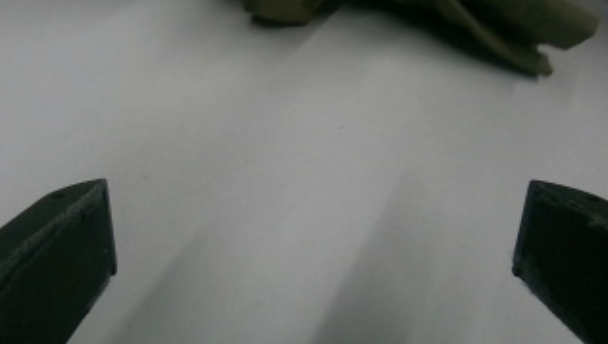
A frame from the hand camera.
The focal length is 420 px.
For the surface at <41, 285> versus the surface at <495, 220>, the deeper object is the surface at <495, 220>.
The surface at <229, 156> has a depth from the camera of 14.5 centimeters.
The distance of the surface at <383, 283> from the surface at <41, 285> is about 9.9 centimeters.
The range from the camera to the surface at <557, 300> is 8.3 centimeters.
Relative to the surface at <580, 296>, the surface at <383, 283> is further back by 5.5 centimeters.
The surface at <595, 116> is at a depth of 20.5 centimeters.
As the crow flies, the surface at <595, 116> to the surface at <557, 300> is 15.9 centimeters.
